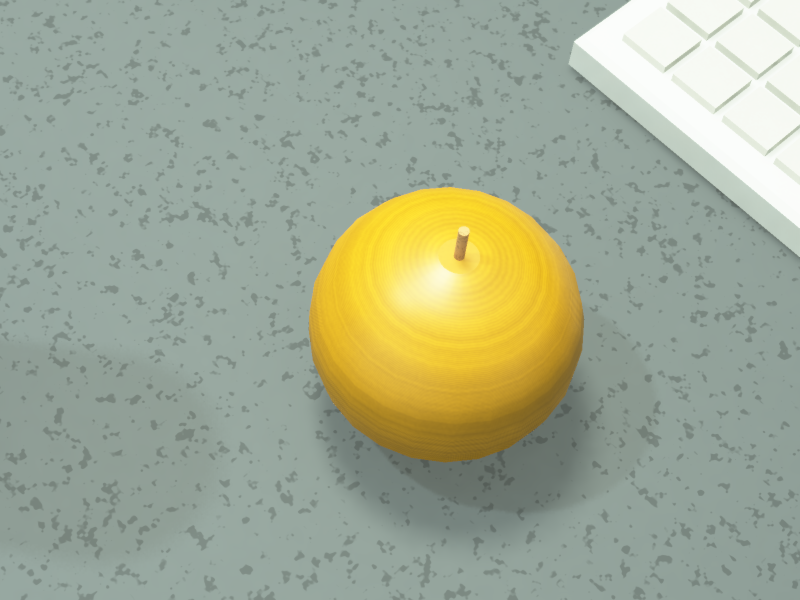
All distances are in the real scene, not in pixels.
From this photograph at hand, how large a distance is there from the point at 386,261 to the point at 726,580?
0.12 meters

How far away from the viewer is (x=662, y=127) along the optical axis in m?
0.45

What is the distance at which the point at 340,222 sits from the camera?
0.43 meters

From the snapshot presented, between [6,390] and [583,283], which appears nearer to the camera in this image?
[6,390]

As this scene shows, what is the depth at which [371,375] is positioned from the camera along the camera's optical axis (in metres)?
0.35

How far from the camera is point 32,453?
0.39 meters

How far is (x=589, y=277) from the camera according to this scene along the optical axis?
426 millimetres

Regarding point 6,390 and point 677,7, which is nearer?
point 6,390

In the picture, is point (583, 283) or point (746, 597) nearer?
point (746, 597)

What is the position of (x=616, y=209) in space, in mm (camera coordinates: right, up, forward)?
(60, 25, 438)

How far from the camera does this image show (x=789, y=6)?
0.46 m

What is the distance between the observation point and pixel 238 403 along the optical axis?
0.40 metres

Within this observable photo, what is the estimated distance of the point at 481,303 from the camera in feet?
1.15

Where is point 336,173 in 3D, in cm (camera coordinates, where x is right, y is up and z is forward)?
(-1.8, 3.5, 43.7)

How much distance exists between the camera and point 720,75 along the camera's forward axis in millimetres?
444

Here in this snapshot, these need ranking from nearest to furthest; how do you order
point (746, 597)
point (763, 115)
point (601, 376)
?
point (746, 597), point (601, 376), point (763, 115)

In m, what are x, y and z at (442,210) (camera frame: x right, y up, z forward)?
(0.010, 0.021, 0.362)

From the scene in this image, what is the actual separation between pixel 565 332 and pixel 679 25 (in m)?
0.13

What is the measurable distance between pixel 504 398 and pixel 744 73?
145 millimetres

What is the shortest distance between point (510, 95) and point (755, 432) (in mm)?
122

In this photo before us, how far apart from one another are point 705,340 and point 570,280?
0.219 ft

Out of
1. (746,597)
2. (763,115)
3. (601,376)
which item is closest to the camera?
(746,597)

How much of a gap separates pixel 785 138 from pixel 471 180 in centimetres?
8.8
